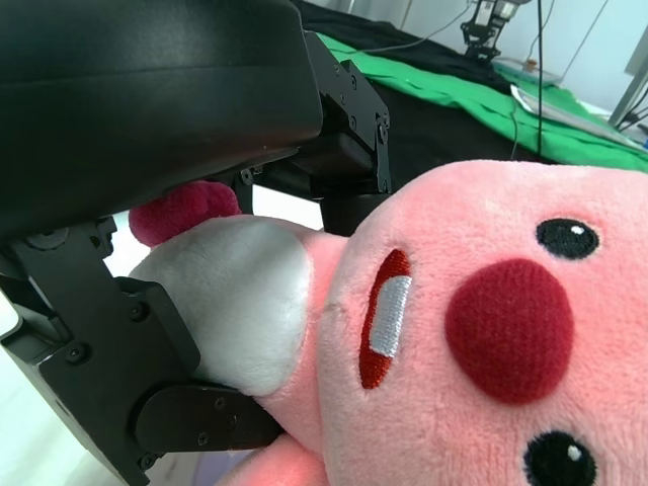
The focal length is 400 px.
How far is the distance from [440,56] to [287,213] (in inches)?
30.81

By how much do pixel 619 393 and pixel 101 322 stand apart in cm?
9.1

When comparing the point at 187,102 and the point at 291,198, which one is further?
the point at 291,198

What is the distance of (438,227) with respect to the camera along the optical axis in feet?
0.289

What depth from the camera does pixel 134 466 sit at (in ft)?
0.272

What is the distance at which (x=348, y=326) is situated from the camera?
0.291 feet

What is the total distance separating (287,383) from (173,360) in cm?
2.7

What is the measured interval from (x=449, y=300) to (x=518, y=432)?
26 millimetres

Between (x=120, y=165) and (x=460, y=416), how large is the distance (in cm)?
7.1

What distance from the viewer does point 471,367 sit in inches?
2.86

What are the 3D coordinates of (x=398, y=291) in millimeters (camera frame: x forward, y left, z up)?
(85, -15, -10)

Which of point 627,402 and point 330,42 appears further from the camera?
point 330,42

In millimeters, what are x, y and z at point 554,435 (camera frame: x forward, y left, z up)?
(66, -37, -32)

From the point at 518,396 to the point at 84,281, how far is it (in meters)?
0.080

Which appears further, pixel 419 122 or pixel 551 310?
pixel 419 122

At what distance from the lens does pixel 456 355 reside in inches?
2.92

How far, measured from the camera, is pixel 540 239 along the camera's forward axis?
0.079 m

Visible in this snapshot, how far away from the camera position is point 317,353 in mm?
93

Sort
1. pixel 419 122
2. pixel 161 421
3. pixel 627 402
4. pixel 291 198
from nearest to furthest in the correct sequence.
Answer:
pixel 627 402 → pixel 161 421 → pixel 291 198 → pixel 419 122

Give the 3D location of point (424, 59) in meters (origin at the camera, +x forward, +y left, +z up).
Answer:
(0.914, -0.218, 0.421)

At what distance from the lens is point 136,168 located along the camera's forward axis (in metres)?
0.062

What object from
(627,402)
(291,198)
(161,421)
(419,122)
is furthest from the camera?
(419,122)

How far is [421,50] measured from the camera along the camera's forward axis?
0.982 m
